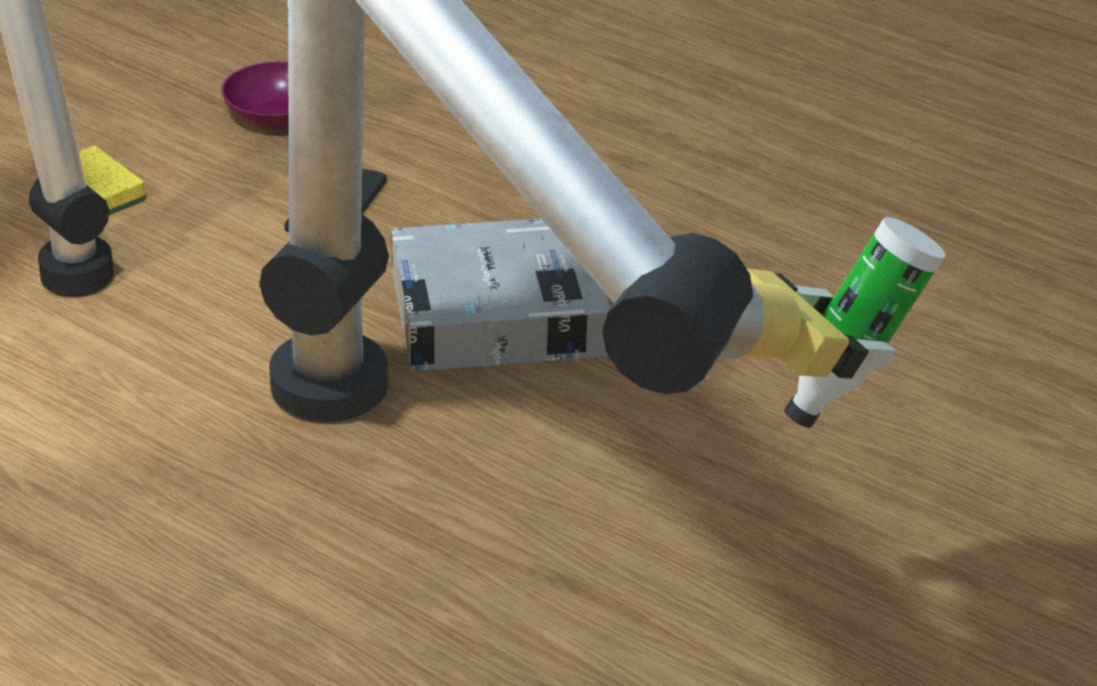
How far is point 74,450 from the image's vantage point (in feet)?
7.446

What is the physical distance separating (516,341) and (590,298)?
3.58 inches

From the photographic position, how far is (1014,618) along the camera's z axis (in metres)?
2.105

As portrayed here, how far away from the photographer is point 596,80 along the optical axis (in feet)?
9.482

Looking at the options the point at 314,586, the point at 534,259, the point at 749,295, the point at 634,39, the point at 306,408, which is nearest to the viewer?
the point at 749,295

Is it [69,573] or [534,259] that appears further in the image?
[534,259]

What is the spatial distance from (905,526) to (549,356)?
42.7 cm

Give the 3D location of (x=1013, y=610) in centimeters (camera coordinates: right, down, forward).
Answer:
(42.8, 24.6, 211.4)

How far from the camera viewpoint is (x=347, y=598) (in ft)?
6.906

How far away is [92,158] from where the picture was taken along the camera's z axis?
2.660 meters

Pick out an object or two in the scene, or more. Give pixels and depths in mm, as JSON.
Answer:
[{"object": "bottle", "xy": [871, 305], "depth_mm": 2005}]

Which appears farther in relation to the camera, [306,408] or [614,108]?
[614,108]

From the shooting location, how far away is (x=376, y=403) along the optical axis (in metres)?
2.332

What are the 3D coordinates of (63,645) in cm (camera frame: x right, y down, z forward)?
(-43.2, 26.9, 204.7)

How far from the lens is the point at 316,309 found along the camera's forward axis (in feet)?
7.346

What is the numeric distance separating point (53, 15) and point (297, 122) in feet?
3.183

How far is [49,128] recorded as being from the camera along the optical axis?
7.756 feet

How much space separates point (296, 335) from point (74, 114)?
0.649 metres
